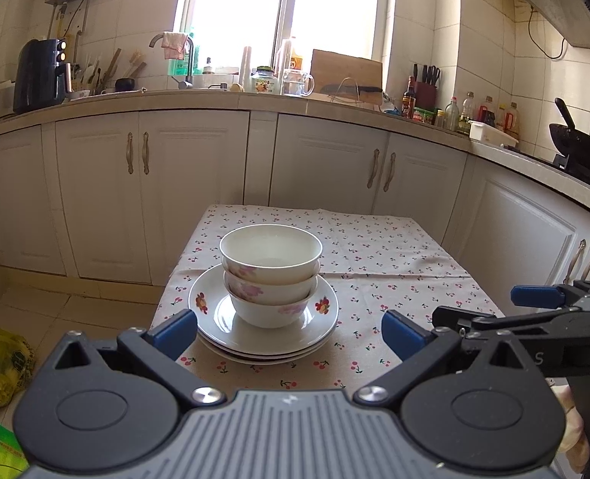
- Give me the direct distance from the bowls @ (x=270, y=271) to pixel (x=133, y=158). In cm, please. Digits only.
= 80.7
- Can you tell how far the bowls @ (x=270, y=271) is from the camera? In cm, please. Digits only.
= 26.5
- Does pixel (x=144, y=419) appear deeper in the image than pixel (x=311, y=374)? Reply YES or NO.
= NO
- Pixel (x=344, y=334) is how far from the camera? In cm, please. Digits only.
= 34.7
